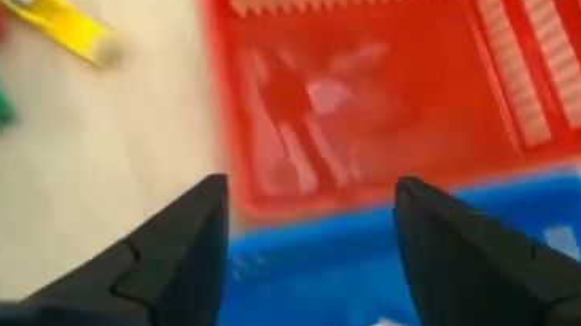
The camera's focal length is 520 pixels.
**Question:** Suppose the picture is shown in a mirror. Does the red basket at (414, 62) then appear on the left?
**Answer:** yes

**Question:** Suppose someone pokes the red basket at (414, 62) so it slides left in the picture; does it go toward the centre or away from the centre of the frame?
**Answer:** toward the centre

